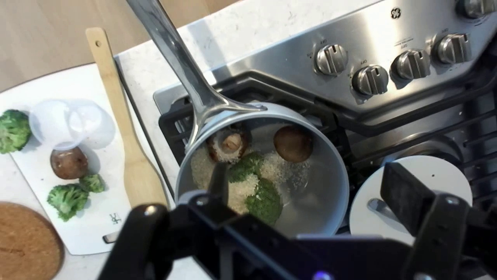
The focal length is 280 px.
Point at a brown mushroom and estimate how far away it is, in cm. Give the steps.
Pixel: (70, 163)
Opposite edges: (67, 150), (71, 179)
Apparent span = sqrt((71 - 67)^2 + (179 - 150)^2) = 29 px
Real span: about 4.3 cm
Depth = focal length * real span / apparent span = 280 * 4.3 / 29 = 41.5 cm
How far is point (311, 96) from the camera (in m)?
0.442
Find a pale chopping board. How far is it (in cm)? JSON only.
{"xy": [110, 167], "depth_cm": 46.5}
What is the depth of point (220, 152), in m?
0.379
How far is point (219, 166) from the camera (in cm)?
14.6
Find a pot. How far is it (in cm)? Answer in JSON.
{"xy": [320, 194], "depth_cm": 40.6}
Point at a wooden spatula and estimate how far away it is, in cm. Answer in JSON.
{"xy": [117, 113], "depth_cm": 43.4}
